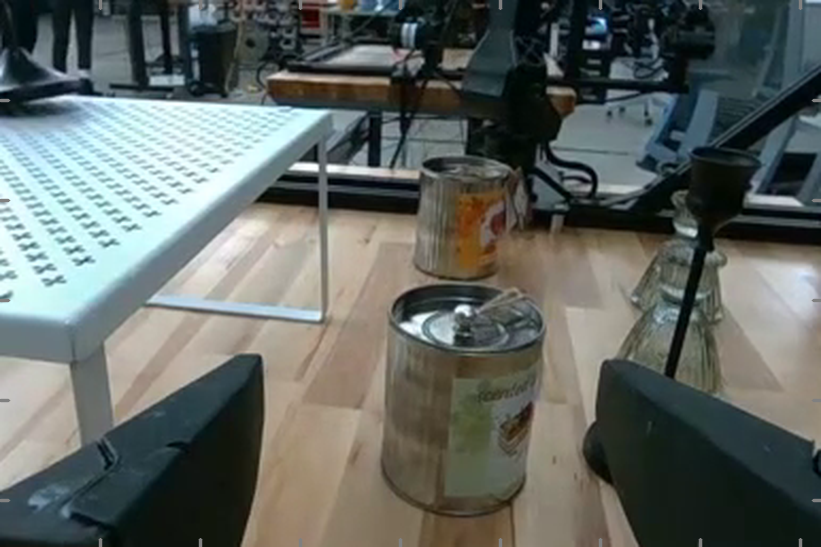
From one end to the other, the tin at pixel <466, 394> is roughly 11.2cm.
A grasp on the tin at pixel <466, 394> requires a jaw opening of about 7.0cm.
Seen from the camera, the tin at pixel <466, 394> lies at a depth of 30.5cm.
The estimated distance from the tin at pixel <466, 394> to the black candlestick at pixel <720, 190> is 14.7cm.
